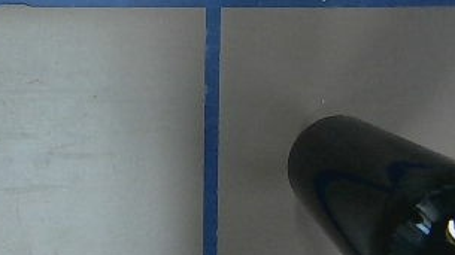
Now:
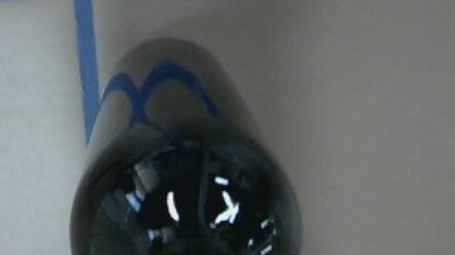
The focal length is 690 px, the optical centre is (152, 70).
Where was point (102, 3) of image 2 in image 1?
[228, 16]
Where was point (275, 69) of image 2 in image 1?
[367, 81]
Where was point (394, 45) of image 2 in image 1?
out of view
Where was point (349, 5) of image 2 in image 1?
[432, 32]
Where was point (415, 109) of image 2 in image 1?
out of view
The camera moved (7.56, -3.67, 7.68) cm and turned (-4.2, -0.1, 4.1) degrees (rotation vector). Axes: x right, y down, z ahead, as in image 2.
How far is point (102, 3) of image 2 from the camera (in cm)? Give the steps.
Same point in image 1: (228, 16)
Lens distortion: small
Corrected for the turn = (228, 16) rotated by (4.2, 0.1, -4.1) degrees = (224, -41)
Disparity in x = 224 - 102 = 122 px
Pixels from centre = 224 - 152 = 72 px
Depth = (focal length * move right - pixels from centre * move ahead) / disparity = (690 * 7.56 - 72 * 7.68) / 122 = (5216.4 - 552.96) / 122 = 4663.44 / 122 = 38.2 cm
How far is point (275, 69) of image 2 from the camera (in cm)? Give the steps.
Same point in image 1: (367, 81)
Lens distortion: small
Corrected for the turn = (367, 81) rotated by (4.2, 0.1, -4.1) degrees = (367, 15)
Disparity in x = 367 - 275 = 92 px
Pixels from centre = 367 - 152 = 215 px
Depth = (focal length * move right - pixels from centre * move ahead) / disparity = (690 * 7.56 - 215 * 7.68) / 92 = (5216.4 - 1651.2) / 92 = 3565.2 / 92 = 38.8 cm
